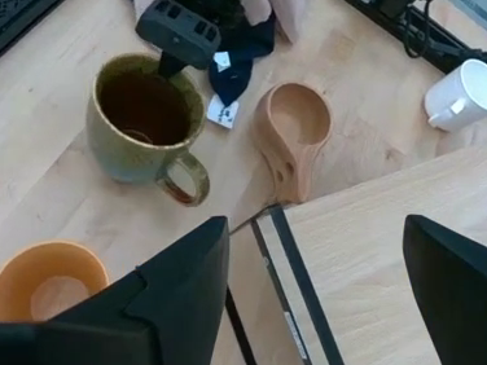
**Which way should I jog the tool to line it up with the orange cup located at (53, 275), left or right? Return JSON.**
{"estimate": "left"}

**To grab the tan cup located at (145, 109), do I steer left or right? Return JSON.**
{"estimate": "left"}

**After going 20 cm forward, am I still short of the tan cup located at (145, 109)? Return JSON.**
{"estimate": true}

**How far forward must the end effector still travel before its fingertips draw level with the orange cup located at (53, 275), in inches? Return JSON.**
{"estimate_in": 8.8}

